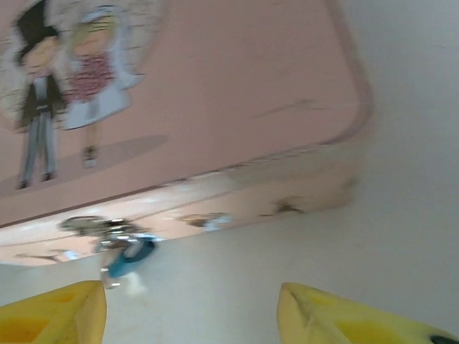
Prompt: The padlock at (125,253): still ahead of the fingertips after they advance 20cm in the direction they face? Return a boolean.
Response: False

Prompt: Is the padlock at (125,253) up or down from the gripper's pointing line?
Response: down

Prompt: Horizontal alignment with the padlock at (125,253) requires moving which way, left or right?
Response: left

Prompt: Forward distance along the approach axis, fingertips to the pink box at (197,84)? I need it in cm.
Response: 6.7

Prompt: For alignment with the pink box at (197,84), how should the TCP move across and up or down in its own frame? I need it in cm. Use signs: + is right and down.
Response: [0.2, -4.6]

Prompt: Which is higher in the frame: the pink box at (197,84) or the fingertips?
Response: The pink box at (197,84)

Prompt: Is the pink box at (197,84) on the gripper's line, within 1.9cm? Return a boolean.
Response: False

